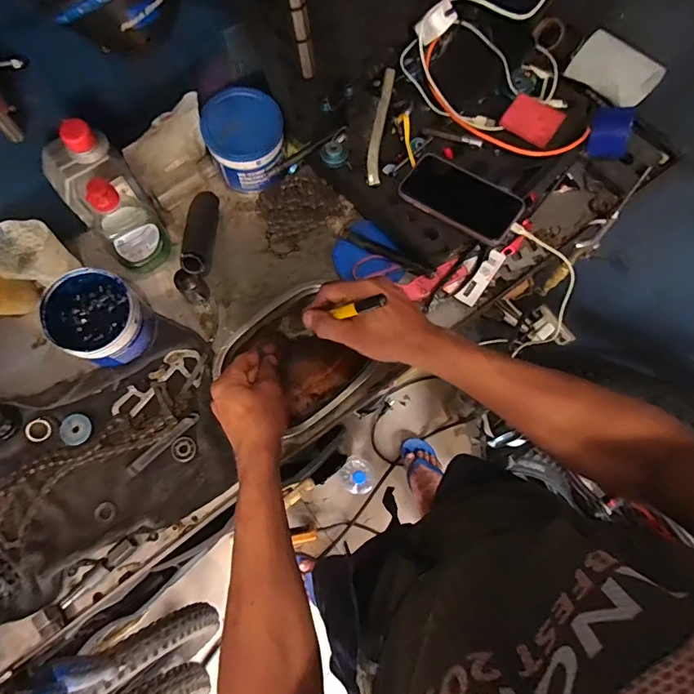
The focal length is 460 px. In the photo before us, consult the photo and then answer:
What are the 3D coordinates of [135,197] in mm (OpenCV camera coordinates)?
(-256, -180, 557)

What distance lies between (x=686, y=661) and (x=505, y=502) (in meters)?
0.364

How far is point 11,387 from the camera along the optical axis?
0.612 metres

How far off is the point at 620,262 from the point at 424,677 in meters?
0.864

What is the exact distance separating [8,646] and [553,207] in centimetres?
88.4

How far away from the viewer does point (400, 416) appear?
4.678 feet

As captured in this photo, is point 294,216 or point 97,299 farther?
point 294,216

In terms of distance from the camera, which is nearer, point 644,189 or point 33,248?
point 33,248

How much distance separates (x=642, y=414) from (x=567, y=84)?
20.13 inches

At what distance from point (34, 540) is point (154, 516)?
0.431 ft

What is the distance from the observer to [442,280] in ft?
1.997

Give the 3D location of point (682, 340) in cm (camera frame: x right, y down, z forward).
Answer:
(64.0, -1.2, 88.0)

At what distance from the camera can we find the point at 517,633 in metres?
0.288

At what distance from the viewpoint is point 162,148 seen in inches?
22.85

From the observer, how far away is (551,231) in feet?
2.186

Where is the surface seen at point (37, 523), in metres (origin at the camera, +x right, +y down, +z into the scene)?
(-0.359, 0.205, 0.536)

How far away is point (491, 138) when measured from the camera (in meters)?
0.618

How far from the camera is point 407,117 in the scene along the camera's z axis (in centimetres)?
64.6

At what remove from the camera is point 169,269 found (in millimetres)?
638

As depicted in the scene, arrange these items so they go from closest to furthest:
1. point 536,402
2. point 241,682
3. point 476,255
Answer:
1. point 241,682
2. point 536,402
3. point 476,255

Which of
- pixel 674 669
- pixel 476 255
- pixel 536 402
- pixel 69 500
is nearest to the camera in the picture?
pixel 674 669

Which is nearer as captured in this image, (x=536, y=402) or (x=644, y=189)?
(x=536, y=402)

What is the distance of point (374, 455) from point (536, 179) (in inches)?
37.88
